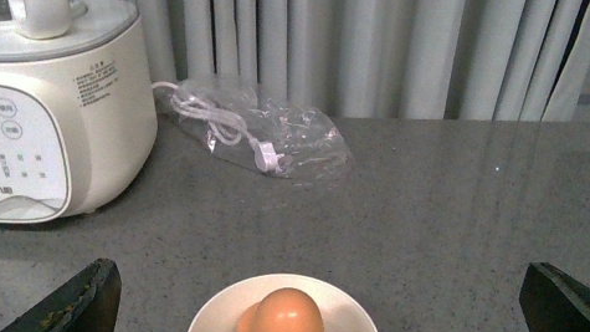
the round white bowl at x=354, y=322 fingertip range: 0.24 metres.
Image up/down needed from the tool axis for the topmost egg at x=287, y=330: Down.
the topmost egg at x=287, y=330 z-depth: 0.27 metres.
